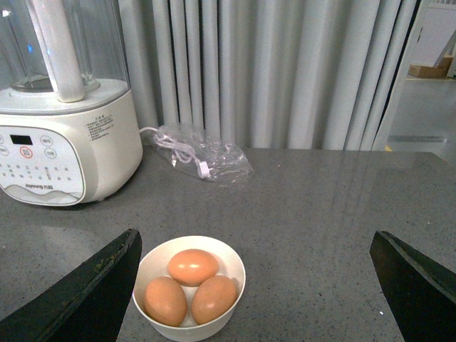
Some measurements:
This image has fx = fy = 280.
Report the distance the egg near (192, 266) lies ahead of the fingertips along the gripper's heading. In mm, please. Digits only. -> 145
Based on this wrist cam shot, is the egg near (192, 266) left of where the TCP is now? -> yes
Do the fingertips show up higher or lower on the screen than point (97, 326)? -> higher
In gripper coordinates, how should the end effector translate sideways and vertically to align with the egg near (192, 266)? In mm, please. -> left 48, down 177
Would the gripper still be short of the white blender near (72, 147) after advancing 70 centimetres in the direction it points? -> no
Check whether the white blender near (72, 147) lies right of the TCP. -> no
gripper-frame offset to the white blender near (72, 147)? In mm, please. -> left 226, down 94, forward 281
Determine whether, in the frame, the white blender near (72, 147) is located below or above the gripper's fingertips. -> above
